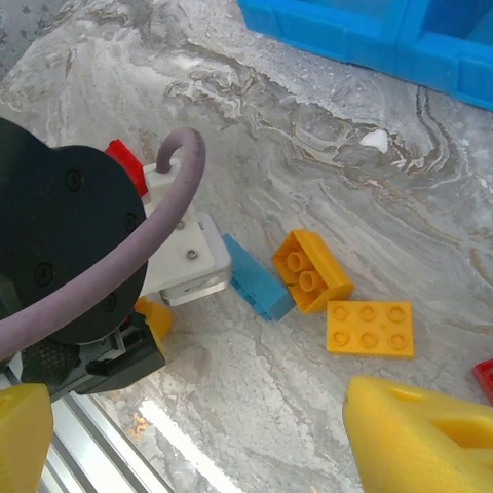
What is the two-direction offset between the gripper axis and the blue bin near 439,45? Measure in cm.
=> Move 15.5 cm right and 8.0 cm up.
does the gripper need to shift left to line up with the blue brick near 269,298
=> No
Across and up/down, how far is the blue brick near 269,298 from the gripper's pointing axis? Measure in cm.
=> Move 4.9 cm right and 6.8 cm down.
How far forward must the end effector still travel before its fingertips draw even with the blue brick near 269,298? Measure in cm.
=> 15.1 cm more.
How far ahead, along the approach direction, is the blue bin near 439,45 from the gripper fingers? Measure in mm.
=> Approximately 211 mm.
